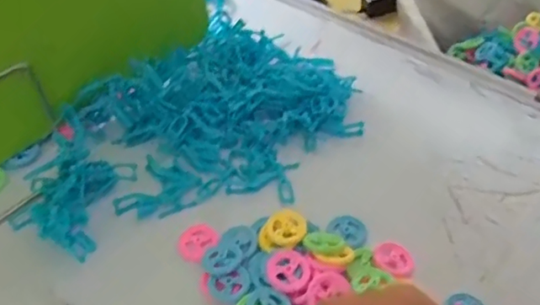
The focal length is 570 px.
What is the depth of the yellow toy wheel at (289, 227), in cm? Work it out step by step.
Edges: (266, 225), (307, 225)
Physical size ~ 3.0 cm
Size in pixels = 307 - 266 = 41 px
Depth = focal length * physical size / size in pixels = 570 * 3.0 / 41 = 41.7 cm
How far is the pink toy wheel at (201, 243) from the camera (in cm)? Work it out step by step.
Edges: (211, 227), (182, 257)
Physical size ~ 3.1 cm
Size in pixels = sqrt((211 - 182)**2 + (257 - 227)**2) = 42 px
Depth = focal length * physical size / size in pixels = 570 * 3.1 / 42 = 42.1 cm
